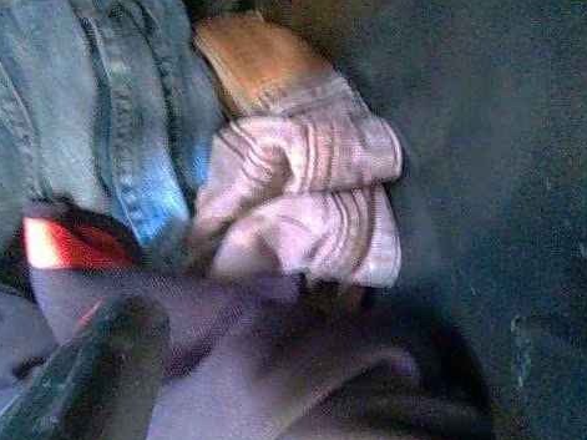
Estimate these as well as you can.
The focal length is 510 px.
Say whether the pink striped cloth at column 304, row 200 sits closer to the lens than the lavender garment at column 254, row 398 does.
nope

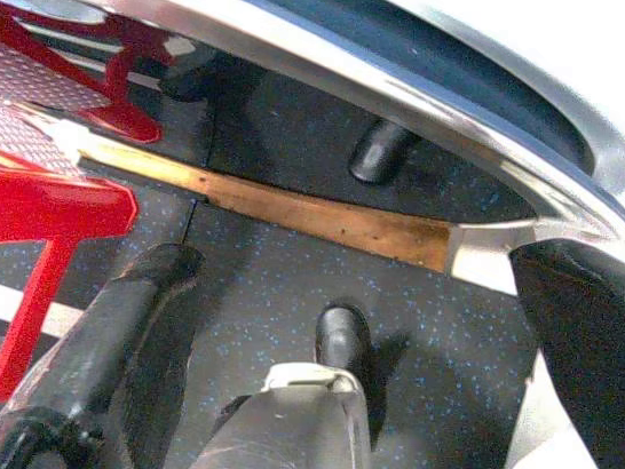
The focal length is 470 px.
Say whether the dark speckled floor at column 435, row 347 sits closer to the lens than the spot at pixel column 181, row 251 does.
nope

